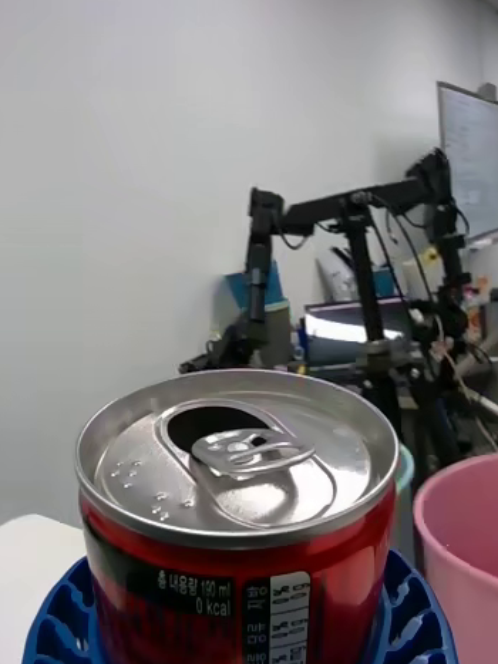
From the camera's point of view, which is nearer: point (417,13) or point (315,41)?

Point (315,41).

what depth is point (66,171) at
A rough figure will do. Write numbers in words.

One hundred sixty-one centimetres.

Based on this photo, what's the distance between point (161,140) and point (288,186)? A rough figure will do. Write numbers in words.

Seventy-five centimetres.

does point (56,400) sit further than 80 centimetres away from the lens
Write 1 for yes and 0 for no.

1

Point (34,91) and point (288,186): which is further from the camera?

Point (288,186).

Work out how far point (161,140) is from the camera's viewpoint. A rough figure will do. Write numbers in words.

One hundred ninety-one centimetres.

